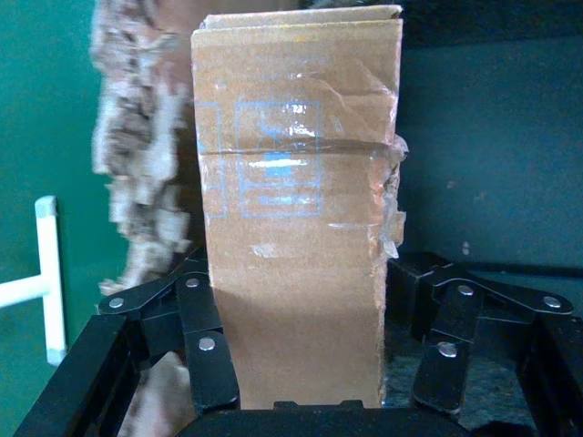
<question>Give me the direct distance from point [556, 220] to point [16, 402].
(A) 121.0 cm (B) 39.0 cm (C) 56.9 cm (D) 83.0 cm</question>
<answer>(C)</answer>
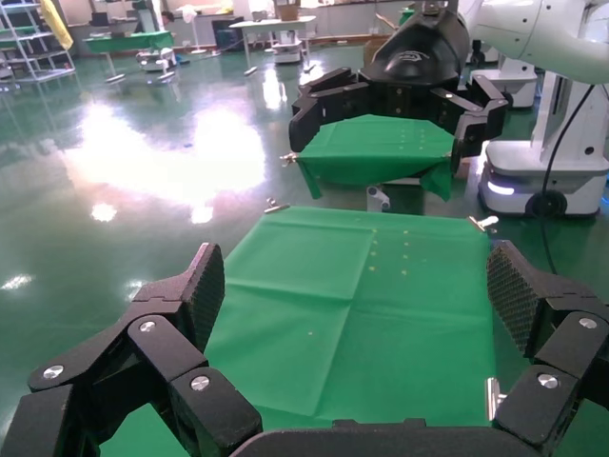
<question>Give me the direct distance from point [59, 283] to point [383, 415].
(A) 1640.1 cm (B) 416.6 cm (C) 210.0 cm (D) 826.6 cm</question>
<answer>(C)</answer>
